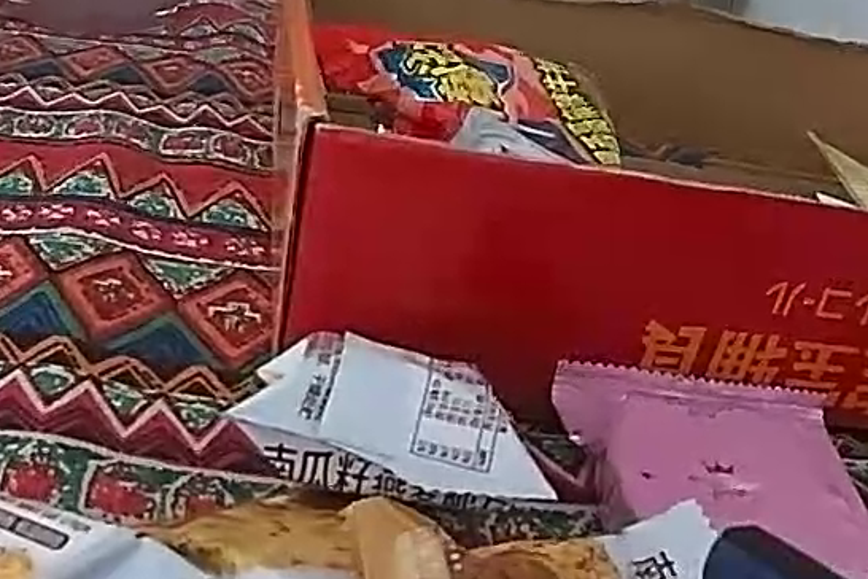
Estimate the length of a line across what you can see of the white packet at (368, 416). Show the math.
Physical span ≈ 5.4 cm
Opposite edges: (234, 407), (513, 427)
Span in the image = √((513 − 234)² + (427 − 407)²) = 280 px
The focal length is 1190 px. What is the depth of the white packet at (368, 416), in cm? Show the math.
Distance = focal length × physical span / span in the image = 1190 × 5.4 / 280 = 22.9 cm
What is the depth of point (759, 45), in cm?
48.0
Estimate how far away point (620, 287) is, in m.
0.27
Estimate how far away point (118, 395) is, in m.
0.28
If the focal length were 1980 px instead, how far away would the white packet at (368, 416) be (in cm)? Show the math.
Distance = focal length × physical span / span in the image = 1980 × 5.4 / 280 = 38.2 cm
